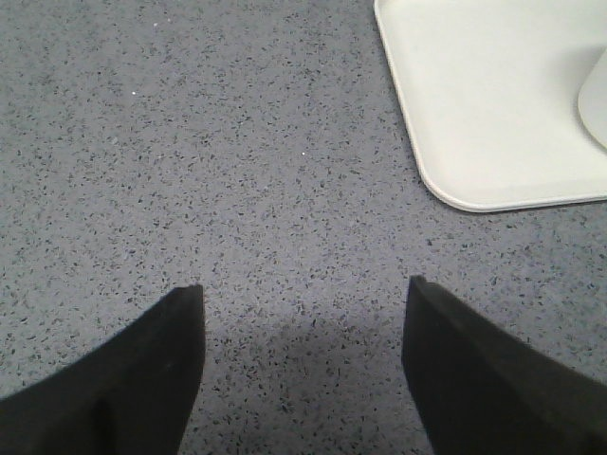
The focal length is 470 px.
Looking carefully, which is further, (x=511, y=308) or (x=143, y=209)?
(x=143, y=209)

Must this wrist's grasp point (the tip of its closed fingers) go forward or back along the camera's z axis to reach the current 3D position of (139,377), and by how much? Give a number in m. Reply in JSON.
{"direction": "back", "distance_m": 0.042}

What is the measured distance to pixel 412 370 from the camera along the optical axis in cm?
11.1

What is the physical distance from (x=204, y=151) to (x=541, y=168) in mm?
220

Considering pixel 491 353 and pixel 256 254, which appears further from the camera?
pixel 256 254

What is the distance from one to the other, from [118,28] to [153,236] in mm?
189

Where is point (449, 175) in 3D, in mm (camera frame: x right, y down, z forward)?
(93, -21, 301)

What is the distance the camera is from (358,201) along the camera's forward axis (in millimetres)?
292

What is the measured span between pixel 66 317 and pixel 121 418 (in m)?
0.22

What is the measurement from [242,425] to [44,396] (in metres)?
0.18

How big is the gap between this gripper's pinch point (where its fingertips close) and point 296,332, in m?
0.14

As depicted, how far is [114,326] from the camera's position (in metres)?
0.25

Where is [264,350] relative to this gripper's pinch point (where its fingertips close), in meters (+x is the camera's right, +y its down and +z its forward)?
(-0.021, 0.042, 0.131)

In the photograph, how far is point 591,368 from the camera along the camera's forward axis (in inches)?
9.63

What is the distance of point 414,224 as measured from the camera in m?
0.28

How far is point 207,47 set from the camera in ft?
1.18

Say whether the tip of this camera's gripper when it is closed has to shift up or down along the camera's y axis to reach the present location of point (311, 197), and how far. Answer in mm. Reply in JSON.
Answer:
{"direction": "up", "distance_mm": 40}

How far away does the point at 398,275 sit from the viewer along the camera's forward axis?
26.9 cm

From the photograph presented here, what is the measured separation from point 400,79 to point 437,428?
285 millimetres

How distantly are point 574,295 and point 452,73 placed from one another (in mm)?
174

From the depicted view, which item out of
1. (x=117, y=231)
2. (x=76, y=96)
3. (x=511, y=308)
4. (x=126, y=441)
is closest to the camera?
(x=126, y=441)

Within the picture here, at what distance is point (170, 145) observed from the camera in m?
0.31

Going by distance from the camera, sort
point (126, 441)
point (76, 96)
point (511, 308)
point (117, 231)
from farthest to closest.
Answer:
point (76, 96)
point (117, 231)
point (511, 308)
point (126, 441)

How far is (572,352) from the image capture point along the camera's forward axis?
24.9 cm

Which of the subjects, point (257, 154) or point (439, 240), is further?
point (257, 154)

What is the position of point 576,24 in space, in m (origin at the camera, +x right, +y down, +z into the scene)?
(0.214, -0.145, 0.371)

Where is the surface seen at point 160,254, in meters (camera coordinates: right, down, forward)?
(-0.084, 0.027, 0.274)
